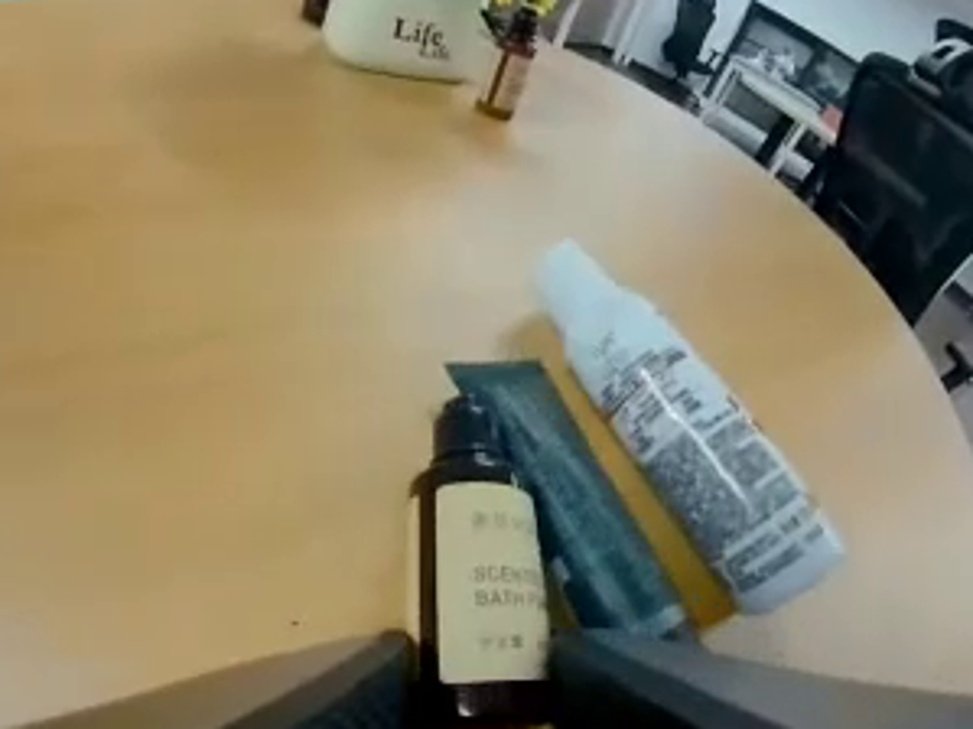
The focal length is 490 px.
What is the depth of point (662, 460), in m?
0.148
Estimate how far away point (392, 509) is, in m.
0.132
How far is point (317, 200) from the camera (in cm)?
21.5
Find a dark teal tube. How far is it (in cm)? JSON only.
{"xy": [577, 496], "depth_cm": 13.2}
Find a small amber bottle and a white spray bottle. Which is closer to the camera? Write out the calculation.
Small amber bottle: at (486, 587), depth ≈ 10.0 cm
White spray bottle: at (694, 434), depth ≈ 14.0 cm
Compare the depths: 10.0 < 14.0
Closer to the camera: small amber bottle
